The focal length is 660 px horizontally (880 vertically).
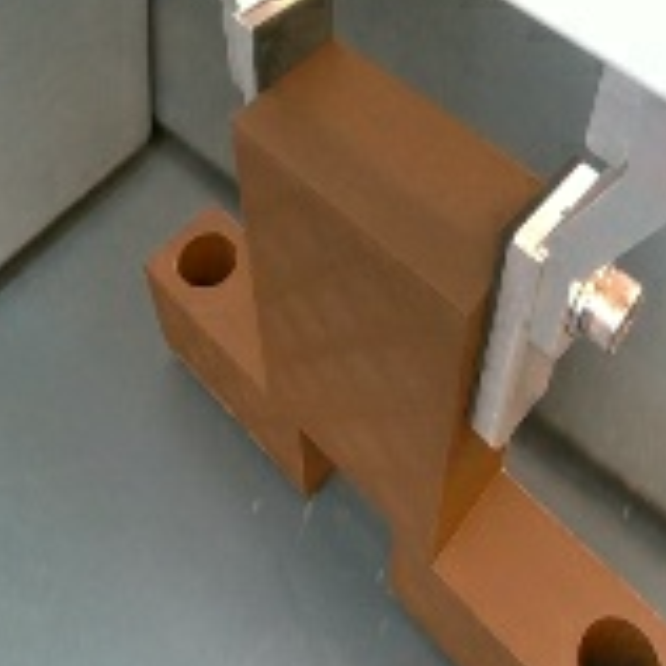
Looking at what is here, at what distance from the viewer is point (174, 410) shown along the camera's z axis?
0.758 ft

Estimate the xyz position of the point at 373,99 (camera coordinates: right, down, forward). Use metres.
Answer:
(0.009, -0.038, 0.150)

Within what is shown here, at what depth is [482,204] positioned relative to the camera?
0.132 metres

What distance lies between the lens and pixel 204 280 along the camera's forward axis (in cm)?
25.3

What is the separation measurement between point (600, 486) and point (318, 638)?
99 millimetres

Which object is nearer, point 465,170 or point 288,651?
point 465,170

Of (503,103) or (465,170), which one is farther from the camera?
(503,103)

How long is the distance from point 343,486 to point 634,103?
141mm

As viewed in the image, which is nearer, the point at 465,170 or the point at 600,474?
the point at 465,170

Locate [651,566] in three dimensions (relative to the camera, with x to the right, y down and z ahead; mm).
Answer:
(99, 54, 197)

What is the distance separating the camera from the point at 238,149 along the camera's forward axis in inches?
5.95

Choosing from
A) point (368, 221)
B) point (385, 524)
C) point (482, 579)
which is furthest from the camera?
point (385, 524)

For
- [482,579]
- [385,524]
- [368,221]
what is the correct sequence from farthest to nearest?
1. [385,524]
2. [482,579]
3. [368,221]

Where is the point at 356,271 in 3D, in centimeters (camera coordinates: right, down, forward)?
(0.5, -0.9, 13.7)

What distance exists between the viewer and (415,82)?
0.798 feet

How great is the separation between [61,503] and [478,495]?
0.437 feet

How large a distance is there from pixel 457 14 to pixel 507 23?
1.8 centimetres

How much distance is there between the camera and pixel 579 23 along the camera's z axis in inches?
2.94

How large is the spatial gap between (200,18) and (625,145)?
22.9 cm

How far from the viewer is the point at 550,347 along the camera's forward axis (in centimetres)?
11.9

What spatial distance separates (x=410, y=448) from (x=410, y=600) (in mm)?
54

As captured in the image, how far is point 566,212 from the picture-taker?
0.368 ft

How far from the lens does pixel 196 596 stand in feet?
0.642
